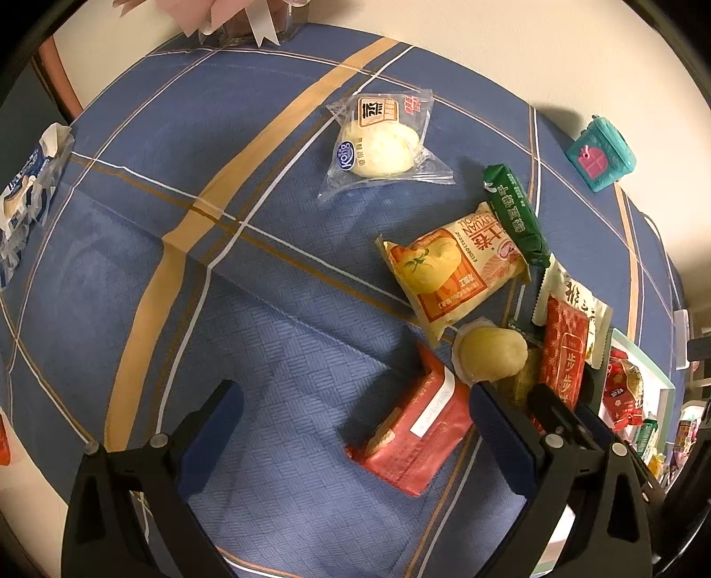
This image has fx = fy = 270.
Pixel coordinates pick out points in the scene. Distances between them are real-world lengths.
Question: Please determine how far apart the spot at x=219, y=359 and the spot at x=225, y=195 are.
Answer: 111mm

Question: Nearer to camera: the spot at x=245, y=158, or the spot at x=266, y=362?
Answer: the spot at x=266, y=362

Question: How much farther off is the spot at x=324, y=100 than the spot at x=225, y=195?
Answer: 33mm

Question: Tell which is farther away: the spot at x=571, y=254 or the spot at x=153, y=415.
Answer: the spot at x=571, y=254

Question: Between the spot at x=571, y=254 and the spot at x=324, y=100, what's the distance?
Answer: 273mm

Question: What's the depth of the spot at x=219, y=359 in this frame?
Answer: 142mm

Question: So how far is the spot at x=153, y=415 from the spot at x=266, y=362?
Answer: 88mm

